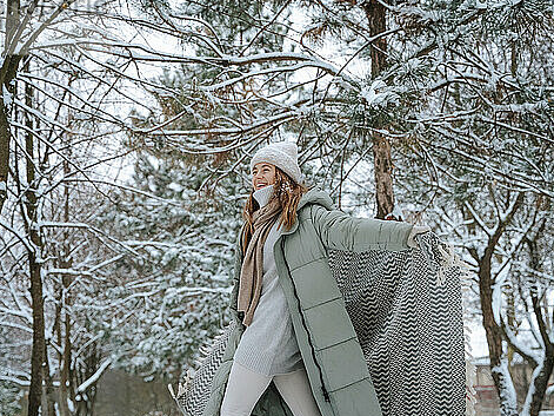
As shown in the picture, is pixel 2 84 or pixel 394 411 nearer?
pixel 394 411

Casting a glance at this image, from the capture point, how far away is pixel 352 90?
17.6 ft

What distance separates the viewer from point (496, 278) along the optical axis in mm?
14984

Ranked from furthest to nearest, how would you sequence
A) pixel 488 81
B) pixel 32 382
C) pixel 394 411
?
pixel 32 382
pixel 488 81
pixel 394 411

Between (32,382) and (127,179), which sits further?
(127,179)

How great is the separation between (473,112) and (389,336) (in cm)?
333

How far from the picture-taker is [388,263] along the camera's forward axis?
327cm

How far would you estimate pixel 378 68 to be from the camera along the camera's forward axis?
6181mm

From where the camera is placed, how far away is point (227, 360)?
3.40 meters

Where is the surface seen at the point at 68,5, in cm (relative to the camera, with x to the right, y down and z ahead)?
(-150, -145, 509)

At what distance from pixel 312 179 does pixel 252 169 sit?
603cm

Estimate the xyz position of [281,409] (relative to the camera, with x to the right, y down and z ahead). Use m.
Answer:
(0.02, 0.95, 3.36)

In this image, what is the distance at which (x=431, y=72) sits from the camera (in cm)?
541

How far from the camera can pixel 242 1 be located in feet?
22.0

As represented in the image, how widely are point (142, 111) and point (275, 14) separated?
2.81 meters

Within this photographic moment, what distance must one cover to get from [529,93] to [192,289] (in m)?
8.98

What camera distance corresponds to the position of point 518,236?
51.7 feet

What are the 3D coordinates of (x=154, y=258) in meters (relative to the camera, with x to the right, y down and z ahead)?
(-2.42, 1.00, 14.04)

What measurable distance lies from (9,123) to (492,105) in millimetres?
4019

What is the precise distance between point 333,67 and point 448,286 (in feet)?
11.2

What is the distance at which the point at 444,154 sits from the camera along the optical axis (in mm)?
7272

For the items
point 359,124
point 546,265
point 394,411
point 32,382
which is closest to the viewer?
point 394,411
